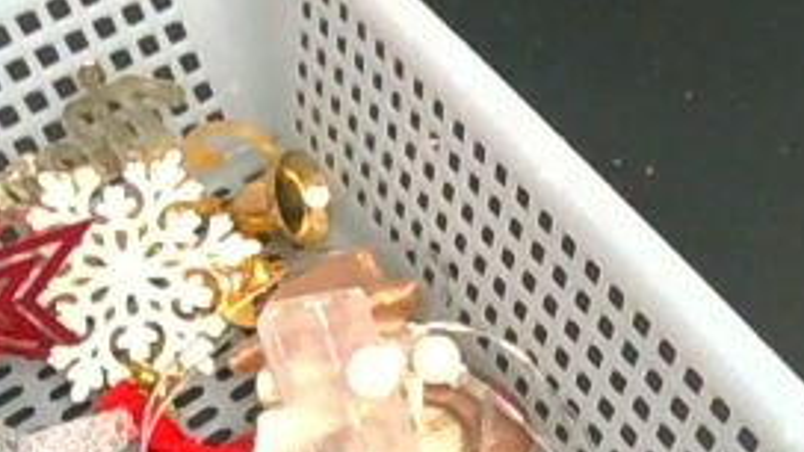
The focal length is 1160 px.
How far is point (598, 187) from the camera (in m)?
0.317
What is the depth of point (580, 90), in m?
0.475
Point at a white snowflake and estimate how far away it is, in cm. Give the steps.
Position in the image: (134, 285)
Edge pixels: (48, 288), (257, 252)
Apparent size = √((257 − 48)² + (288 − 252)²) = 212 px
Real size ≈ 6.9 cm
Depth = focal length × real size / apparent size = 1160 × 6.9 / 212 = 37.8 cm
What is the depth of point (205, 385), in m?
0.389
